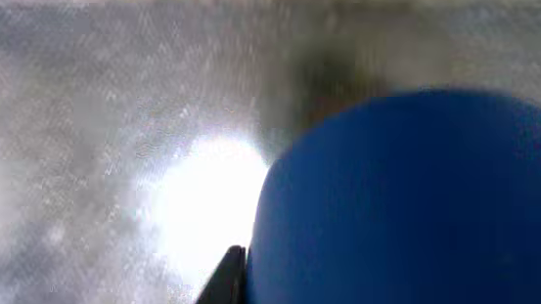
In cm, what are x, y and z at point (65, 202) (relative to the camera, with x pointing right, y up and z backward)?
(-10.8, -2.7, -16.4)

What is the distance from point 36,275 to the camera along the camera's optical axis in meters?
0.18

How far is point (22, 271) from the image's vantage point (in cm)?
18.5

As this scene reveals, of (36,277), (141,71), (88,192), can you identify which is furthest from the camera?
(36,277)

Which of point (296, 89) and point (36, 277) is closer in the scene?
point (296, 89)

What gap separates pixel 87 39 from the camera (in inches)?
5.36

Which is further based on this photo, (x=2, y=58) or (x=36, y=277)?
(x=36, y=277)

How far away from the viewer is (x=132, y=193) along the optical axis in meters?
0.16

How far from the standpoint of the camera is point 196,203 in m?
0.15

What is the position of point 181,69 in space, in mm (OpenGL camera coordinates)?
(-38, 35, -134)

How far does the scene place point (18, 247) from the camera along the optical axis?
17.9cm

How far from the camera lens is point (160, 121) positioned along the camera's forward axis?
14.2cm

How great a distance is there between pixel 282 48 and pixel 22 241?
181 millimetres

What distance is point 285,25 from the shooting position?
12.4cm

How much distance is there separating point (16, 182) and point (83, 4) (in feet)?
0.34

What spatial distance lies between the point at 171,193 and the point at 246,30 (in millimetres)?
82

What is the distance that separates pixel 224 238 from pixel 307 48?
95mm
